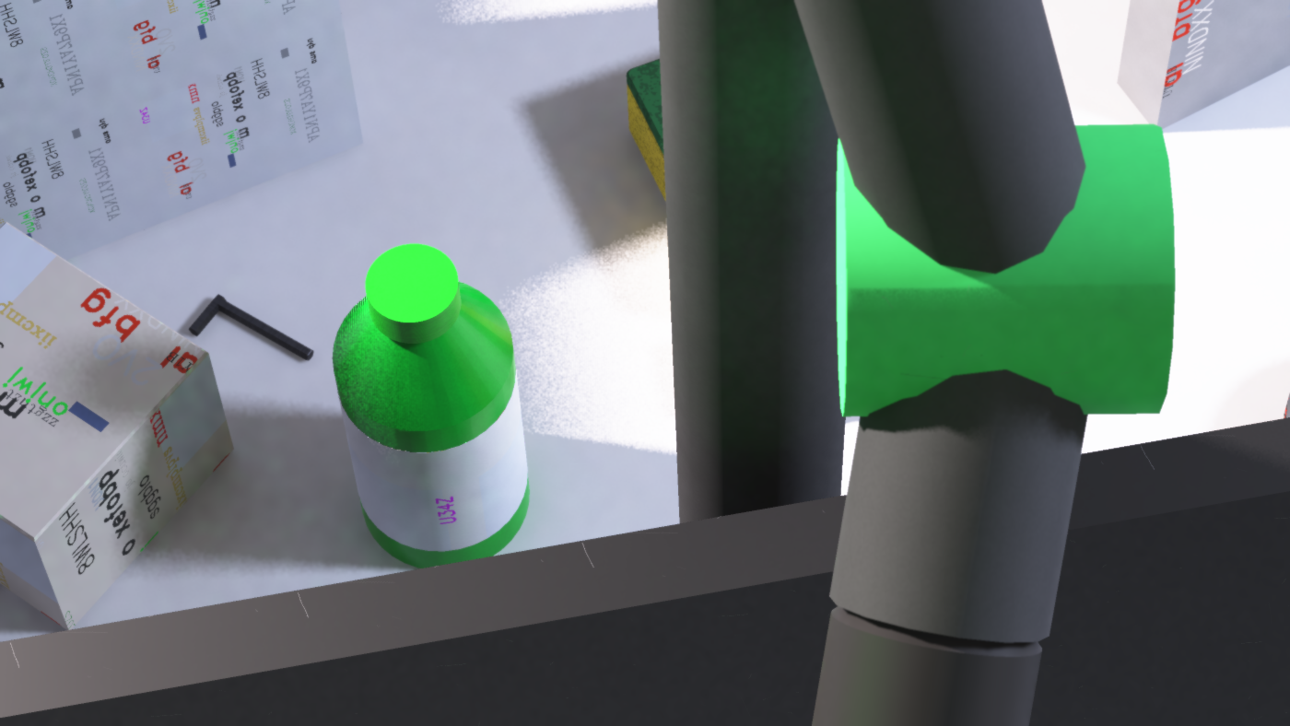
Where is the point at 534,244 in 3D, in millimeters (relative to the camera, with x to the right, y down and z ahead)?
(-41, -44, 1268)

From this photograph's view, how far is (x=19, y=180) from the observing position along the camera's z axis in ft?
3.996

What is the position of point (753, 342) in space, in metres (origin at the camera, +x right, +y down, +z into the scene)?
(0.025, -0.005, 0.786)

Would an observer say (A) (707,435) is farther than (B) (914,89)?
Yes

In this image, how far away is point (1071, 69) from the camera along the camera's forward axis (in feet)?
4.275

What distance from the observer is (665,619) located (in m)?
0.824

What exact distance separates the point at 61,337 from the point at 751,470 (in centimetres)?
39.7

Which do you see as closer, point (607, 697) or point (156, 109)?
point (607, 697)

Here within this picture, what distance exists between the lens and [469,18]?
1323 millimetres

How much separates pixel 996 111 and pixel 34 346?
2.025ft

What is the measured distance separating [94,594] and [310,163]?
19.6 cm

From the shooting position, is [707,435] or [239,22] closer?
[707,435]

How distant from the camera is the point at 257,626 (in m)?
0.815

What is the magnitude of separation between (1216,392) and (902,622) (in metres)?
0.594

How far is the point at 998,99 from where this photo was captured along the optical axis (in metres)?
0.617

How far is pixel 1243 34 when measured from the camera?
126.1 centimetres

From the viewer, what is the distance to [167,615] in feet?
2.680
